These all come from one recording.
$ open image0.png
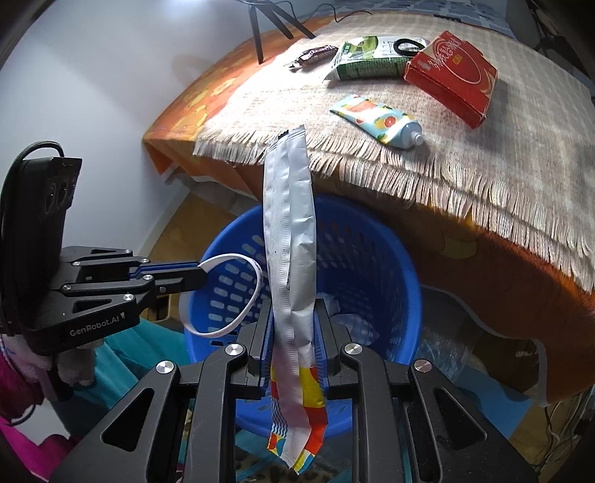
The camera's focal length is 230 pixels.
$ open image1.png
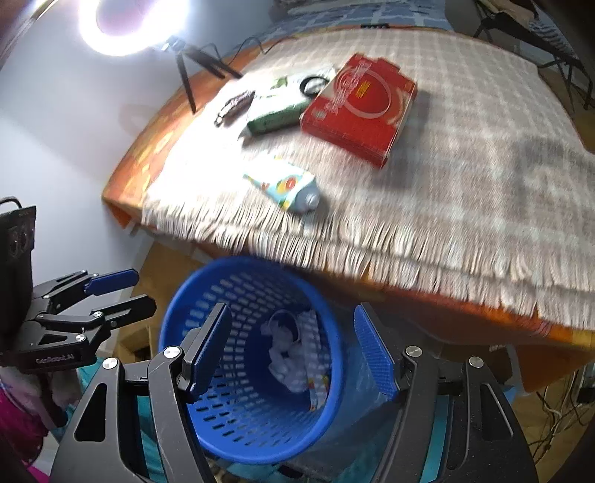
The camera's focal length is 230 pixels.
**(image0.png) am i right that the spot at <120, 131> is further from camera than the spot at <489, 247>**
Yes.

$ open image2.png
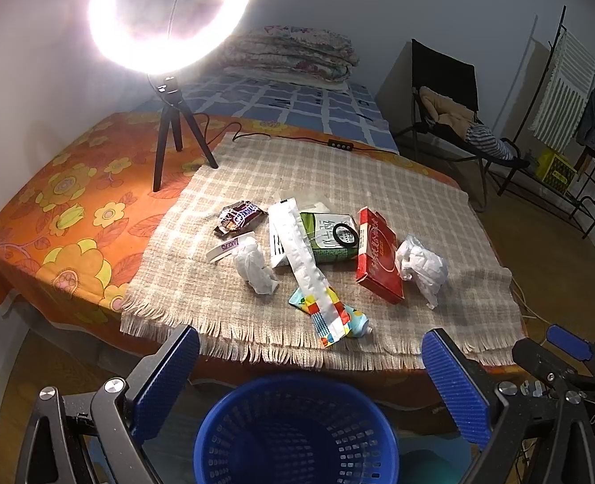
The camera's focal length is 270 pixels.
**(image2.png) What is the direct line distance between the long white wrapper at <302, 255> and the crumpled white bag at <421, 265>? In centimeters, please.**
Close to 16.0 centimeters.

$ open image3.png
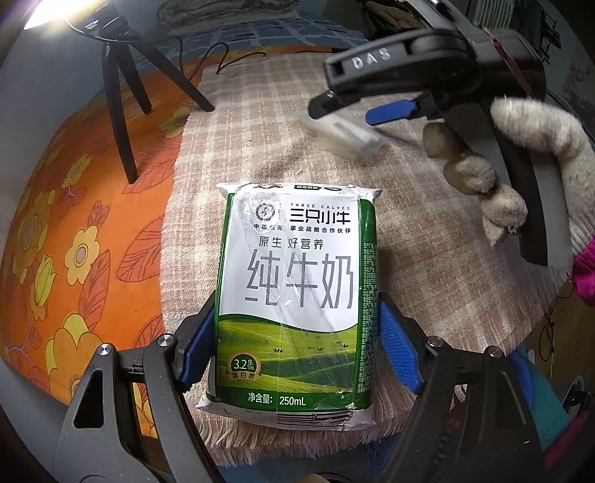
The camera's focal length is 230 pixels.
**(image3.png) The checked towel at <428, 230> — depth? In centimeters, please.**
The checked towel at <428, 230> sits about 16.9 centimeters away.

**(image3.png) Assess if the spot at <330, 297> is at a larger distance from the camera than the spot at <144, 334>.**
No.

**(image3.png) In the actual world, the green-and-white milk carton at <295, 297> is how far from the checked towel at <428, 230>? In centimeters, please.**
approx 13.3 centimeters

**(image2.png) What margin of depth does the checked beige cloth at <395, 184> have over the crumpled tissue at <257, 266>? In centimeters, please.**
Approximately 28.1 centimeters.

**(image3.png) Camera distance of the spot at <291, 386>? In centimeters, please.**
It's roughly 8.3 centimeters from the lens.

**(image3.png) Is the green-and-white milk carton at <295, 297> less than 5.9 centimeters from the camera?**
No.

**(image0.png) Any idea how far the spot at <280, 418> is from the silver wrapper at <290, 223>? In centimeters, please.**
My estimate is 10.9 centimeters.

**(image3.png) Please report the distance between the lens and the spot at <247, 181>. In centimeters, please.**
Close to 17.5 centimeters.

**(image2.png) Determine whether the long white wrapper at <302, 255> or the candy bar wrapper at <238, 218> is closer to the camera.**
The long white wrapper is the nearer one.

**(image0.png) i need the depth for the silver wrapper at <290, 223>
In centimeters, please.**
Looks like 11.3 centimeters.

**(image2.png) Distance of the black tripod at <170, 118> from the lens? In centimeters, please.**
Roughly 41.1 centimeters from the viewpoint.

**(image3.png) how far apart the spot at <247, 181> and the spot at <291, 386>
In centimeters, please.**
It comes to 14.7 centimeters.

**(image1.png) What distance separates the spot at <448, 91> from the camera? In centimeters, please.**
Maybe 17.8 centimeters.

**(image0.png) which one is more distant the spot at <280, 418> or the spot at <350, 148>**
The spot at <350, 148>.

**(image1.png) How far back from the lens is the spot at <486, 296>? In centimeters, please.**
The spot at <486, 296> sits about 11.0 centimeters away.

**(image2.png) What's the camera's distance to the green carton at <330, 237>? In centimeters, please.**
Around 39.0 centimeters.

